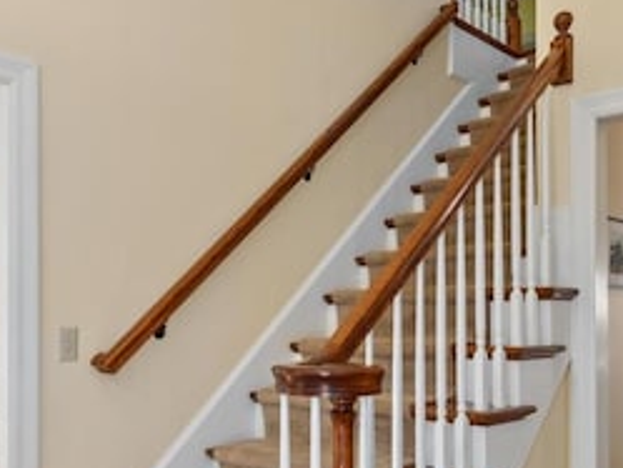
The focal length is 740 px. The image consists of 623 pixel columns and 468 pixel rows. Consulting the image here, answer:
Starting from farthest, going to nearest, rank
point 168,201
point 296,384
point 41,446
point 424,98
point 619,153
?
point 424,98 → point 619,153 → point 168,201 → point 41,446 → point 296,384

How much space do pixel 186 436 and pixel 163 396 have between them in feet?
0.60

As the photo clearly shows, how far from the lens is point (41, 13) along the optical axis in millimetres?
2562

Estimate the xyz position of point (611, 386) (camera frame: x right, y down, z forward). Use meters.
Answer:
(1.30, 0.67, 3.19)

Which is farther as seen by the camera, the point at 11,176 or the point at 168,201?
the point at 168,201

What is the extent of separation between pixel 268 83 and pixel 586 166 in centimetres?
137

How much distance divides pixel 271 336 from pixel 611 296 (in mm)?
1515

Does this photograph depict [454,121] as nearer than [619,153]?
No

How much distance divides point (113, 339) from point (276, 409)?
2.56 feet

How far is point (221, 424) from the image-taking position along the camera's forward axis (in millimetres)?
2899

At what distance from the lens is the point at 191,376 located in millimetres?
2852

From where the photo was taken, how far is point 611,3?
2950 millimetres

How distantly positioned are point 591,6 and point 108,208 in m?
2.00

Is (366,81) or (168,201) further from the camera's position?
(366,81)

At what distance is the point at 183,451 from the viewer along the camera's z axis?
2746 millimetres

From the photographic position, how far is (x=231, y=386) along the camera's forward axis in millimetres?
2966

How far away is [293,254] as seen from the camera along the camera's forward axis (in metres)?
3.34

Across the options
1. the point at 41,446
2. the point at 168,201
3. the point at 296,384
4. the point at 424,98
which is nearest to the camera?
the point at 296,384

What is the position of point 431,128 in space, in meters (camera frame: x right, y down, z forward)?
(0.66, -0.56, 4.22)

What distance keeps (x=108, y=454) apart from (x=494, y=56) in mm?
3464

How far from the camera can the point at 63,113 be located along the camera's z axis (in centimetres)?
256

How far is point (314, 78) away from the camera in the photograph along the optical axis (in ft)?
11.7

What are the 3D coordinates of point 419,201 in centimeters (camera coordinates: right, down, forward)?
(57, -16, 399)
